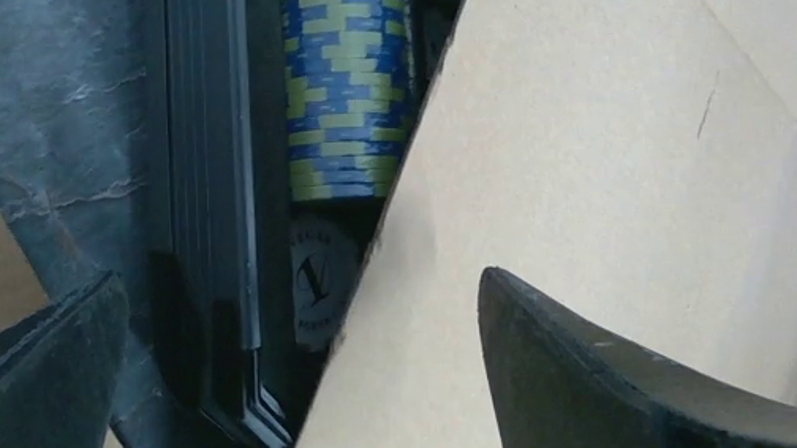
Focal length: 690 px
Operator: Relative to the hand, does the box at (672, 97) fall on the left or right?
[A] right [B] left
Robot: [A] right
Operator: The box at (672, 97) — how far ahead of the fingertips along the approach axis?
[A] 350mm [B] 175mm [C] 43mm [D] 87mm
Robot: [D] 87mm
